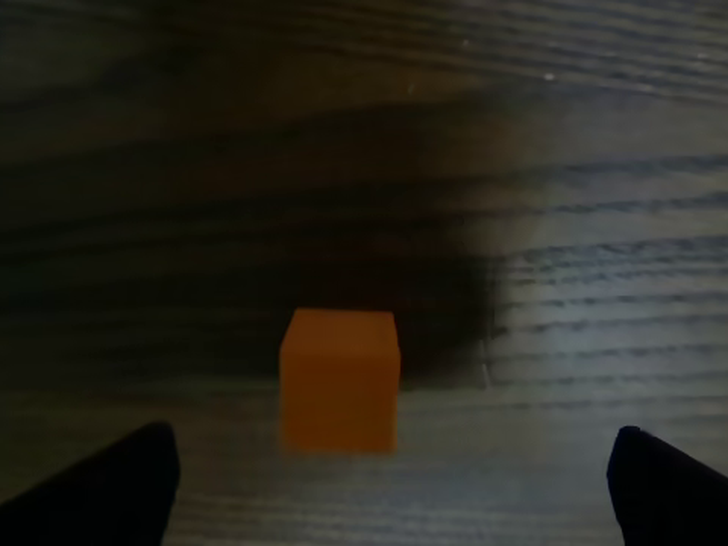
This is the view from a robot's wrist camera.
the surface at (126, 307) depth value (inches) ... 5.1
further back: the orange cube at pixel (340, 378) or the surface at (164, 258) ... surface at (164, 258)
the orange cube at pixel (340, 378) / the surface at (709, 49) distance (inches) ... 4.6
depth reading for the surface at (261, 228) (inches) ... 4.9
depth of the surface at (545, 188) (inches) ... 4.8
distance from camera to the surface at (440, 84) (inches) ... 4.6
